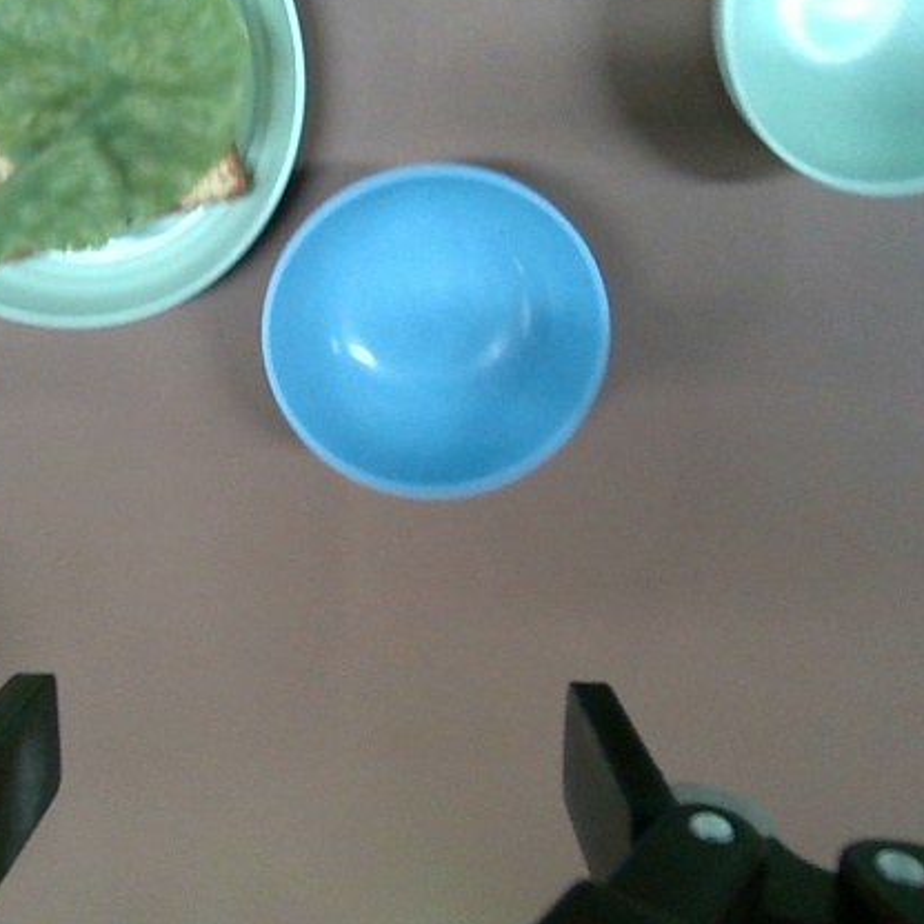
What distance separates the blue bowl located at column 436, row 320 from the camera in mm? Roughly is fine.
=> About 378 millimeters from the camera.
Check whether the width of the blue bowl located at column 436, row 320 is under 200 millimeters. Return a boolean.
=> true
